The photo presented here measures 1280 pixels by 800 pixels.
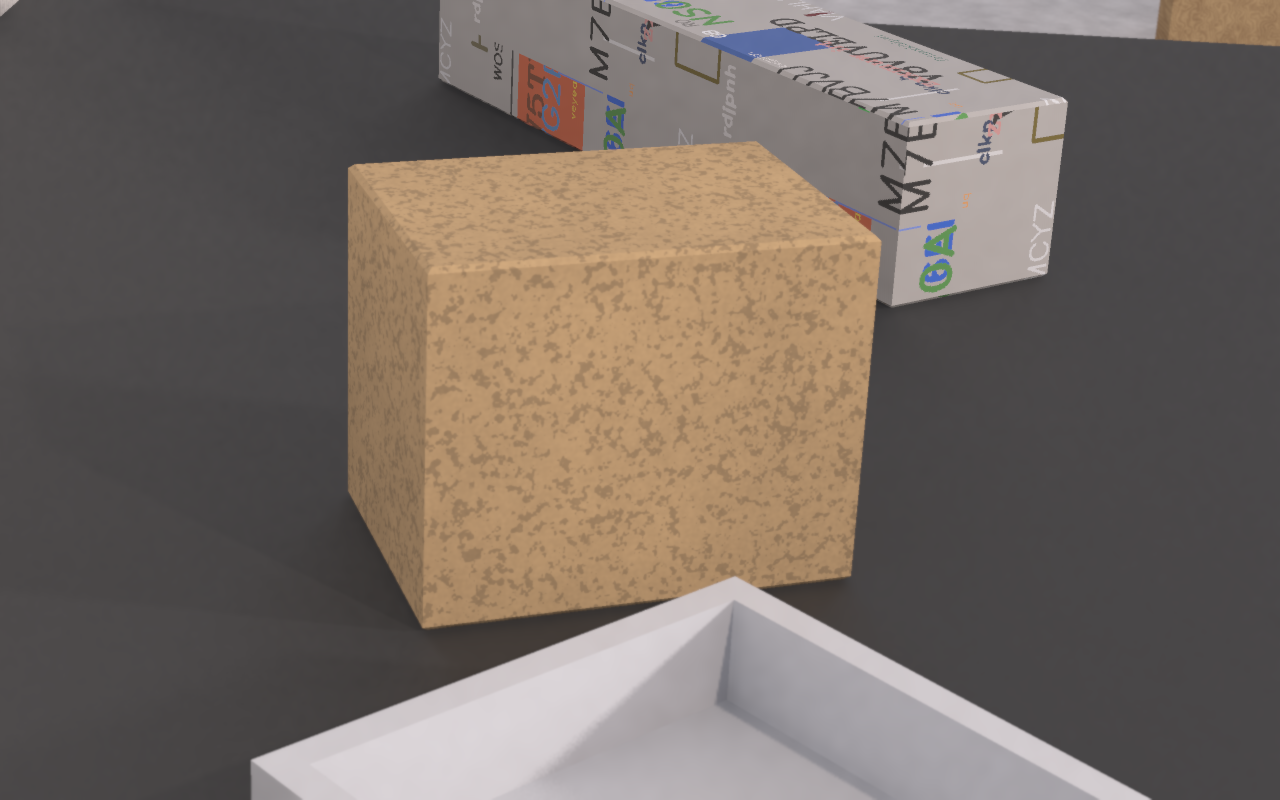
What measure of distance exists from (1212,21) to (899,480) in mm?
2909

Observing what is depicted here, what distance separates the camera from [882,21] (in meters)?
3.35

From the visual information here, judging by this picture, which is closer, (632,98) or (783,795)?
(783,795)

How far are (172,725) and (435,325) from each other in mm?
64

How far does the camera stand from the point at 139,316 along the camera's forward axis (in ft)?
1.49

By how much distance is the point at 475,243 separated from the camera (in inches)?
13.23

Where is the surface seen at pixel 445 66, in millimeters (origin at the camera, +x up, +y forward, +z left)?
(84, 608, 49)

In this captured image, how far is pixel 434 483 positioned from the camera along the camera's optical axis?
339 millimetres

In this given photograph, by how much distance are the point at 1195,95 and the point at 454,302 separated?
0.36 meters

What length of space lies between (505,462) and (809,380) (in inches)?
1.83

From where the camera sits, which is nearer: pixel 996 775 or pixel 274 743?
pixel 996 775

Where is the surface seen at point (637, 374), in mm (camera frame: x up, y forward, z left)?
(4, 343, 0)

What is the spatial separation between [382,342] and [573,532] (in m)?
0.04

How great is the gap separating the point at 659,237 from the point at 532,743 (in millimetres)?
78

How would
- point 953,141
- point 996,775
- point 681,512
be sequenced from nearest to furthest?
1. point 996,775
2. point 681,512
3. point 953,141

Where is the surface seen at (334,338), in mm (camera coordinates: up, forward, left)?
(11, 449, 57)

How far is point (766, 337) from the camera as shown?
34.7cm

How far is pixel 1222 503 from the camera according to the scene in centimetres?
40.1

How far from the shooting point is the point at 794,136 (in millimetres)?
493

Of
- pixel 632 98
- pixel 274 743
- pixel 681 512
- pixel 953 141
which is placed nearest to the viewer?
pixel 274 743

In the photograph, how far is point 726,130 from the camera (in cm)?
51.2

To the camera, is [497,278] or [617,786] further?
[497,278]

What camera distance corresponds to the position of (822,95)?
0.48 meters
